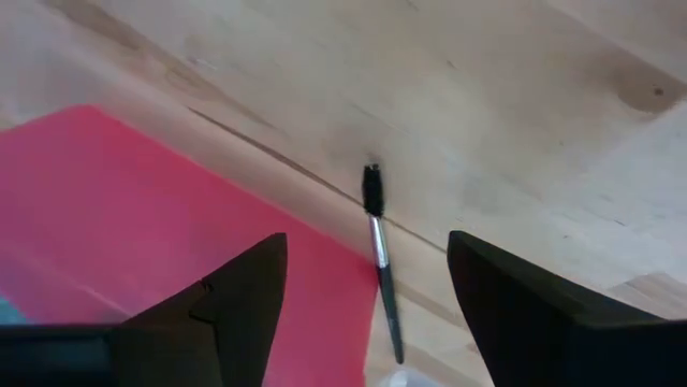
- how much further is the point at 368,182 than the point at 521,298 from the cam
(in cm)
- 5.6 centimetres.
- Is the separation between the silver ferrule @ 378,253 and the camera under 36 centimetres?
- Yes.
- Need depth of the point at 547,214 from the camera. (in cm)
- 11.2 centimetres.
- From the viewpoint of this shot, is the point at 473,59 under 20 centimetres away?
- Yes.
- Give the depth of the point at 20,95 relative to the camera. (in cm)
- 18.1 centimetres.
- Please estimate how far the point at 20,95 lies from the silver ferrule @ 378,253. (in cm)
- 20.1 centimetres.
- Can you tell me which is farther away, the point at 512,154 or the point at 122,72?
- The point at 122,72.
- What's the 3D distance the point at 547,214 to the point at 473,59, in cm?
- 5.7 centimetres.
